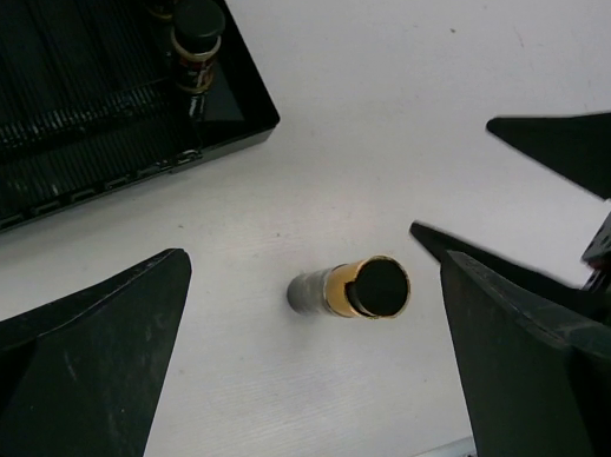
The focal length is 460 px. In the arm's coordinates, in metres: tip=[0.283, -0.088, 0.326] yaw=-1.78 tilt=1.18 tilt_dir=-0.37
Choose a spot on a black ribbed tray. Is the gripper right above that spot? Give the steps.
Black ribbed tray: pixel (74, 116)
Going straight down, the gripper lands at: (206, 307)
Error right in the picture ~ -0.133 m
Error up in the picture ~ 0.167 m
Picture right, in the arm's axes = (cos(yaw), sin(yaw)) = (cos(-1.78), sin(-1.78)) = (-0.208, -0.978)
Picture up, in the arm's axes = (-sin(yaw), cos(yaw)) = (0.978, -0.208)
Move = error right * picture right + error up * picture up = -0.133 * (-0.208, -0.978) + 0.167 * (0.978, -0.208) = (0.191, 0.095) m
Target = tip + move = (0.283, -0.088) + (0.191, 0.095) = (0.474, 0.007) m
Distance to move = sqrt(0.191**2 + 0.095**2) = 0.213 m
Lined up (within 0.02 m)? 0.213 >= 0.02, so no
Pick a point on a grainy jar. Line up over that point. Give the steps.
Grainy jar: pixel (198, 15)
Going straight down, the gripper lands at: (206, 307)
Error right in the picture ~ -0.036 m
Error up in the picture ~ 0.224 m
Picture right, in the arm's axes = (cos(yaw), sin(yaw)) = (cos(-1.78), sin(-1.78)) = (-0.208, -0.978)
Picture up, in the arm's axes = (-sin(yaw), cos(yaw)) = (0.978, -0.208)
Move = error right * picture right + error up * picture up = -0.036 * (-0.208, -0.978) + 0.224 * (0.978, -0.208) = (0.227, -0.011) m
Target = tip + move = (0.283, -0.088) + (0.227, -0.011) = (0.510, -0.099) m
Distance to move = sqrt(0.227**2 + (-0.011)**2) = 0.227 m
Lined up to begin with (within 0.02 m)? 0.227 >= 0.02, so no
